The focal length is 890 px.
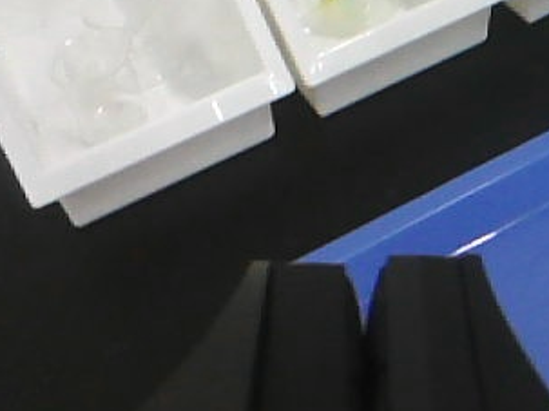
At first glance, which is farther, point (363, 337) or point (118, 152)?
point (118, 152)

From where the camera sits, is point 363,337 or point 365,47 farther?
point 365,47

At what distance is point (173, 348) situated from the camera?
480 millimetres

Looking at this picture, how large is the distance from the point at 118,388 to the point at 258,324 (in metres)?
0.388

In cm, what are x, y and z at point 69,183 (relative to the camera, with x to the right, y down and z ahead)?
(-10.7, -1.2, 48.7)

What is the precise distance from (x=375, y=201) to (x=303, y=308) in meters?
0.412

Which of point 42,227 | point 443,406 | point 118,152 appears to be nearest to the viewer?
point 443,406

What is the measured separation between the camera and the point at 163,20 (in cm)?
60.6

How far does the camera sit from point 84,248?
53.4cm

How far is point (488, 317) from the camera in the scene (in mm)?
100

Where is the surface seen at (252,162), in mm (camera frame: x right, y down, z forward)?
(-13, -26, 551)

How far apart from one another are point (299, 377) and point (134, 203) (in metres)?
0.462

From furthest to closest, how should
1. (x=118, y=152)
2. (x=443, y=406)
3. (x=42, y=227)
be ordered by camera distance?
(x=42, y=227) → (x=118, y=152) → (x=443, y=406)

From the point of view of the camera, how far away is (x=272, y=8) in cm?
49.7

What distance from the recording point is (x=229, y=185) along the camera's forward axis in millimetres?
543

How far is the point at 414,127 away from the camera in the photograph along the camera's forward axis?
544mm

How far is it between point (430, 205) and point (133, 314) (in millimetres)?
169

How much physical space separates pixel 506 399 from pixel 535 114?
18.56 inches

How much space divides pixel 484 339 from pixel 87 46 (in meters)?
0.531

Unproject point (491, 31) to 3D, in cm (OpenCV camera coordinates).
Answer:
(14.7, -11.7, 58.6)

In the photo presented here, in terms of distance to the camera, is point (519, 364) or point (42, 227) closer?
point (519, 364)

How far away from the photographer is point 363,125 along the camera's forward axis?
553 mm

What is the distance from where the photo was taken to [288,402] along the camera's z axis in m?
0.090
